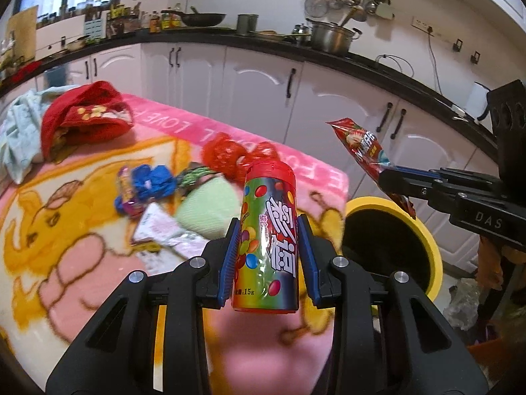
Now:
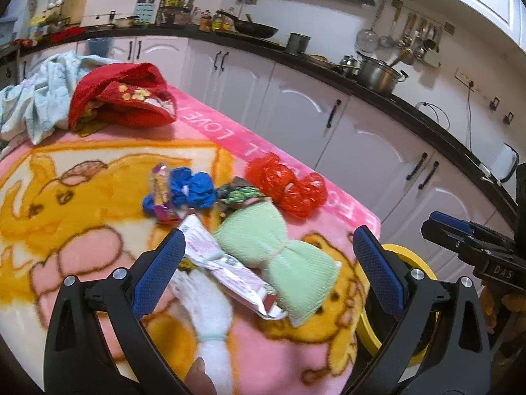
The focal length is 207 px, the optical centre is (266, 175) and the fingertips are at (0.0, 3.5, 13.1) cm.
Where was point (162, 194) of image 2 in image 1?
[126, 192]
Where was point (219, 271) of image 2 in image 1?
[179, 245]
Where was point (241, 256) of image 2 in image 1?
[199, 229]
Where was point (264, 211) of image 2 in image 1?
[215, 186]
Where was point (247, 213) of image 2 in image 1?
[201, 191]
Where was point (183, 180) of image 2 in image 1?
[144, 176]
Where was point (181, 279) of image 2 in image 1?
[151, 259]
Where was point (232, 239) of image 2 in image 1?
[189, 216]
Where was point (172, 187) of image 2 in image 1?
[135, 184]
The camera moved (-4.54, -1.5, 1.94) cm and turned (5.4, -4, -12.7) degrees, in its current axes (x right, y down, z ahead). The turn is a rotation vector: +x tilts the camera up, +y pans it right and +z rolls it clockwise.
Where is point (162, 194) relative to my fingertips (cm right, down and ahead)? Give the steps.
Match in image 1: (126, 192)
Lens distortion: too large to triangulate
Depth by eye ~ 19.8 cm
Right of the camera ~ -11.0 cm
Down from the camera ~ 2.1 cm
Offset = (right, down, depth) - fingertips = (-11.0, 2.1, 19.8) - (0.0, 3.5, 13.1) = (-11.0, -1.4, 6.7) cm
Would the fingertips close on that exact spot? no
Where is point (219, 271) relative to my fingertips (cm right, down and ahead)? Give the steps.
Match in image 1: (179, 245)
Lens distortion: too large to triangulate
Depth by eye ~ 15.4 cm
Right of the camera ~ -3.8 cm
Down from the camera ~ 7.9 cm
Offset = (right, down, depth) - fingertips = (-3.8, 7.9, 15.4) - (0.0, 3.5, 13.1) = (-3.8, 4.4, 2.3) cm
Would the fingertips close on that exact spot? no
